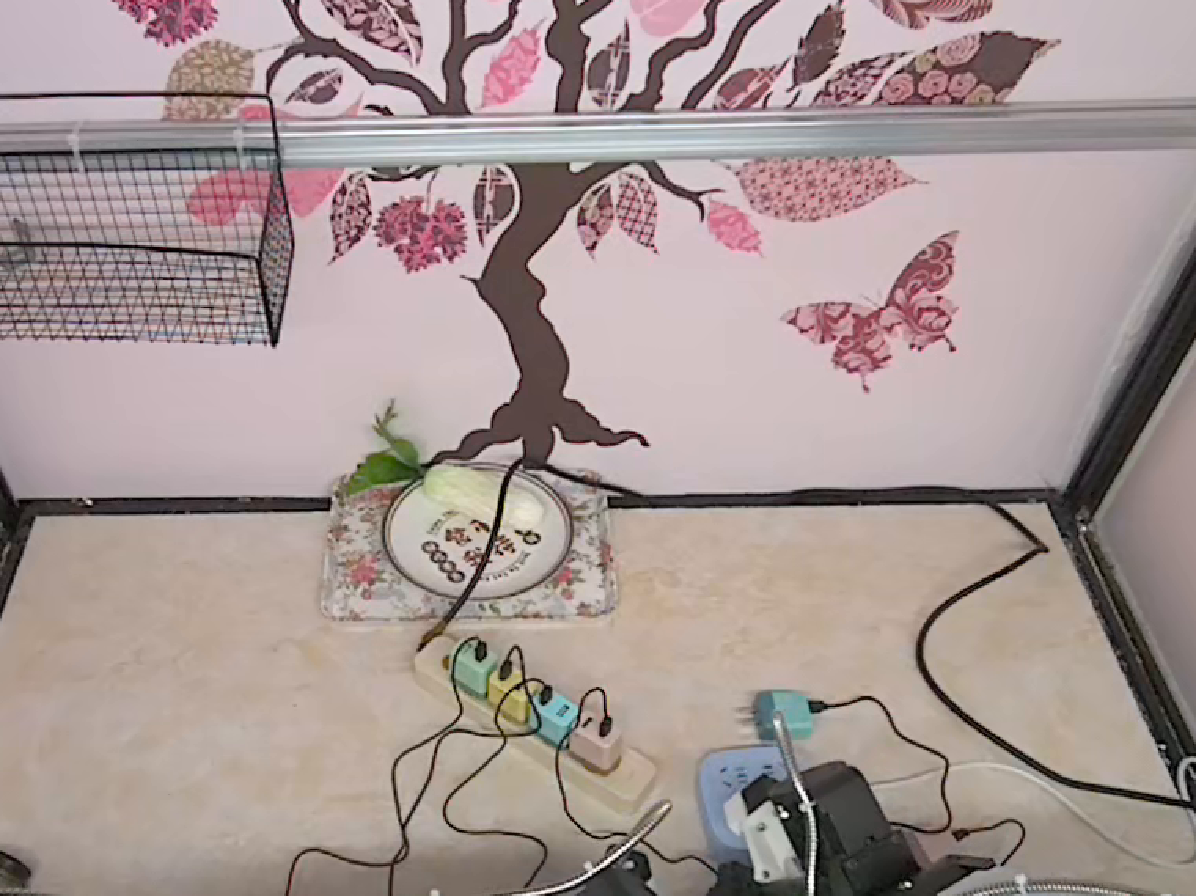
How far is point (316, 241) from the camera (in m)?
1.034
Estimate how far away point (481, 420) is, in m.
1.203
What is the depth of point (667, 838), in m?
0.982
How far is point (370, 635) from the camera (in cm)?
112.1
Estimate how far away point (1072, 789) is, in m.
1.009
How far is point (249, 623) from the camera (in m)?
1.138
